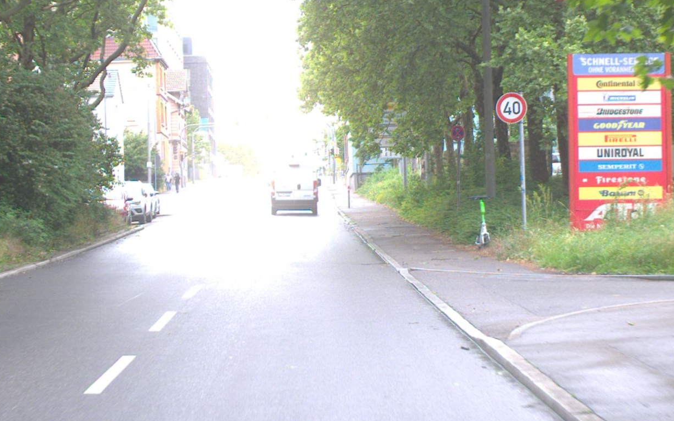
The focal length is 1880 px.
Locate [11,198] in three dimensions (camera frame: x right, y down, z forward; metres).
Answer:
(-6.66, -0.24, 38.38)

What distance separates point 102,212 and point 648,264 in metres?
18.4

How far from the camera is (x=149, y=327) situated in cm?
2011

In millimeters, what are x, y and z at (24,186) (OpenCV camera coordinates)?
(-6419, -491, 38494)

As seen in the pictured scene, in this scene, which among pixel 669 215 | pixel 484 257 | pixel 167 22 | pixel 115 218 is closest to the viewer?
pixel 669 215

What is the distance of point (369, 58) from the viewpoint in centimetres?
5816

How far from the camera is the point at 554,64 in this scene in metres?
39.2

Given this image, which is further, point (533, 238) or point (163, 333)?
point (533, 238)

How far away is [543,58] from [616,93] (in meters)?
4.98

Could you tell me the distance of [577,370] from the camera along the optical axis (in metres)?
14.7

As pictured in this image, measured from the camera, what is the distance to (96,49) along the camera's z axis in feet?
162

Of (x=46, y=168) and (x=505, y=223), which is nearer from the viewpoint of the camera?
(x=46, y=168)

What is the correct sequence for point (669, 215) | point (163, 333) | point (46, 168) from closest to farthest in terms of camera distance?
point (163, 333) < point (669, 215) < point (46, 168)

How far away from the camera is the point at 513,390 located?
47.1ft

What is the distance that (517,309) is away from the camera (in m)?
22.6

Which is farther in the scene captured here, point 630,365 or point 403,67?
point 403,67

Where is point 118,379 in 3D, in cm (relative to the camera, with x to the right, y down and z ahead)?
(-173, 133, 1489)

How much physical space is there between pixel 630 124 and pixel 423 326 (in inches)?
654

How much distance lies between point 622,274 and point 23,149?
46.8ft

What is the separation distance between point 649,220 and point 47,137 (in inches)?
500

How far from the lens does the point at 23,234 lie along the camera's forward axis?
1407 inches

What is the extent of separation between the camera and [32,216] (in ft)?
120

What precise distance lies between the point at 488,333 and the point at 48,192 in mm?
21106
